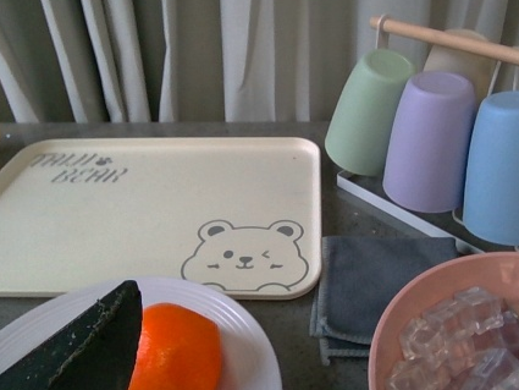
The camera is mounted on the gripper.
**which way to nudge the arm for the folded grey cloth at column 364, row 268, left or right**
Right, no doubt.

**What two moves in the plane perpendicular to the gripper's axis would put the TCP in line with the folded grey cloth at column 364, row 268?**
It's 0.045 m right and 0.205 m down in the gripper's frame.

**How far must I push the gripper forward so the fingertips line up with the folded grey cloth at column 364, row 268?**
0.259 m.

